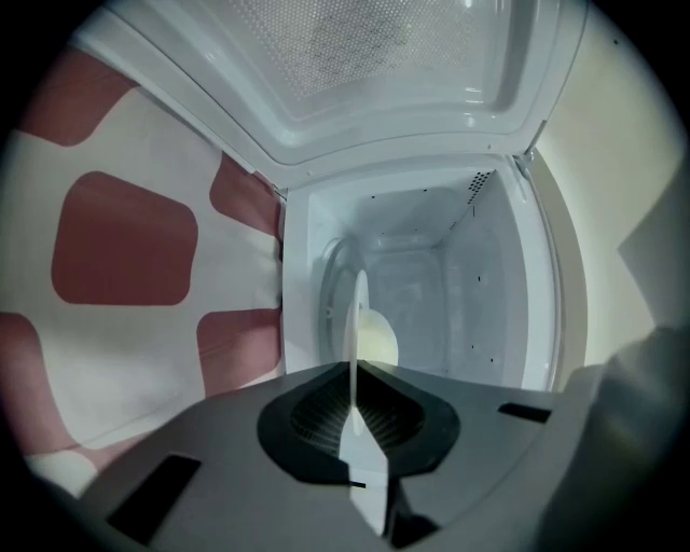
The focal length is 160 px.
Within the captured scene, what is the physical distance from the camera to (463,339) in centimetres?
24.5

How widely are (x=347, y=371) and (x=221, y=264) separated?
0.12m

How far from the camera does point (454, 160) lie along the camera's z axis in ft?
0.33

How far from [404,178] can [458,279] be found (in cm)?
21.7

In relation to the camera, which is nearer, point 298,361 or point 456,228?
point 298,361

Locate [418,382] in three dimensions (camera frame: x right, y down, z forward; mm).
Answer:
(36, 51, 69)

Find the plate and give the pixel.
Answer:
(355, 314)

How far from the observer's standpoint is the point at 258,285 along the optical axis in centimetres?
13.9

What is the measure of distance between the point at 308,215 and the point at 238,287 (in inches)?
3.53

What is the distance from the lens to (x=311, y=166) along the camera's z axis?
12.0cm

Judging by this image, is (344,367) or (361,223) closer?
(344,367)

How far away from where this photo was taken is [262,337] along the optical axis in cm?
13.6

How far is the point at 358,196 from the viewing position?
15.9cm

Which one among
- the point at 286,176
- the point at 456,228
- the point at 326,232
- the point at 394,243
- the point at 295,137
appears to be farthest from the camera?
the point at 394,243

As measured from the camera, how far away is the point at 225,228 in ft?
0.36

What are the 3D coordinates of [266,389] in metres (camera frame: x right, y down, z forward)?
(-0.038, 0.053, 0.065)

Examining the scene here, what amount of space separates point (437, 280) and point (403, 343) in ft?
0.52

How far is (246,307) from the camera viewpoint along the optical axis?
12.5 centimetres
